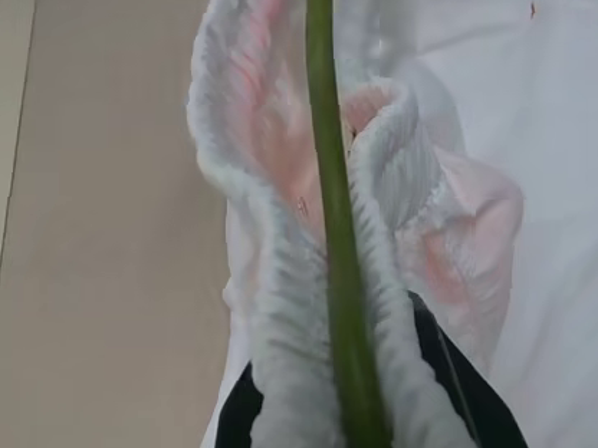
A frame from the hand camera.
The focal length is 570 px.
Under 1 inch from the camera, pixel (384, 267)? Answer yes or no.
No
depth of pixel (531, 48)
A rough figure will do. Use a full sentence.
Relative to the camera, pixel (531, 48) sits at a depth of 12 inches.
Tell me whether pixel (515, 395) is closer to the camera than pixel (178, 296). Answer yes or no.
Yes
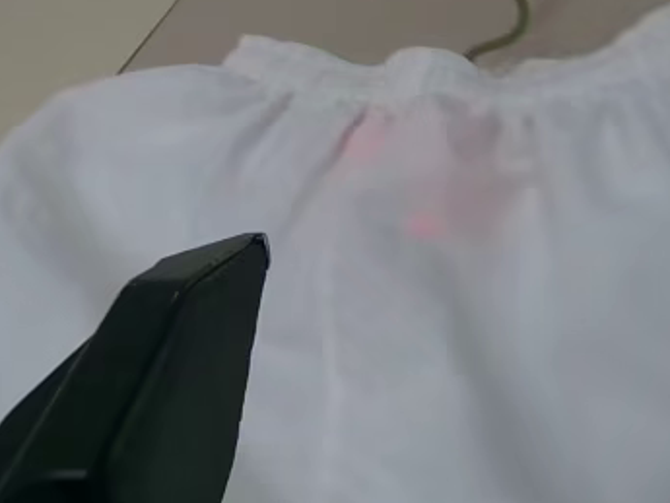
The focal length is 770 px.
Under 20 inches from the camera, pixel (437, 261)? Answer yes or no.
Yes
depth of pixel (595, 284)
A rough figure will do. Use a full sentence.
Relative to the camera, pixel (595, 284) sits at a depth of 10 inches.
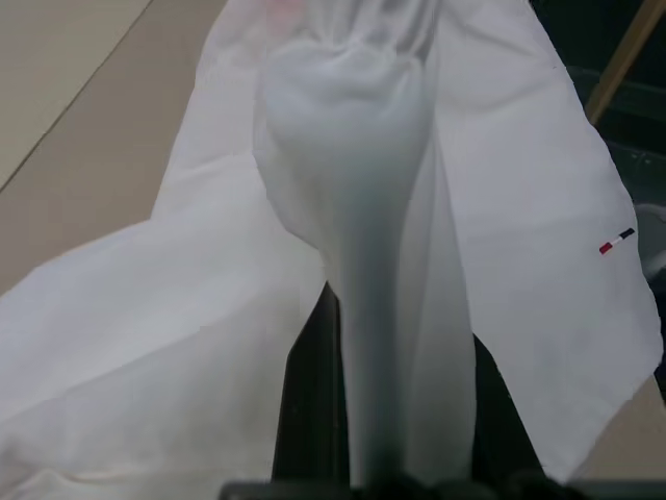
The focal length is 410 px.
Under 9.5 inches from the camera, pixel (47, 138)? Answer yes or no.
No
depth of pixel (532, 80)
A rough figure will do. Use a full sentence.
Relative to the camera, pixel (532, 80) sits at a depth of 10 inches.
